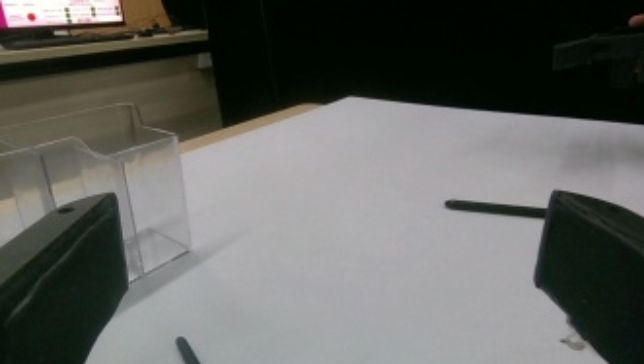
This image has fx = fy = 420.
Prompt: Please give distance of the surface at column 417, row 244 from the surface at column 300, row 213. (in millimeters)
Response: Roughly 99 mm.

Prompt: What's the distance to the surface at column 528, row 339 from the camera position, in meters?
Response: Around 0.220 m.

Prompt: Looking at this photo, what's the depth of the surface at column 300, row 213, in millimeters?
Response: 352 mm from the camera.

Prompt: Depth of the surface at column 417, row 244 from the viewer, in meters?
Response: Close to 0.304 m.

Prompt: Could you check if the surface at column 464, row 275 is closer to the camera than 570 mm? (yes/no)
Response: yes

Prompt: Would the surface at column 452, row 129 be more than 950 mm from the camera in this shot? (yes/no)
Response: no

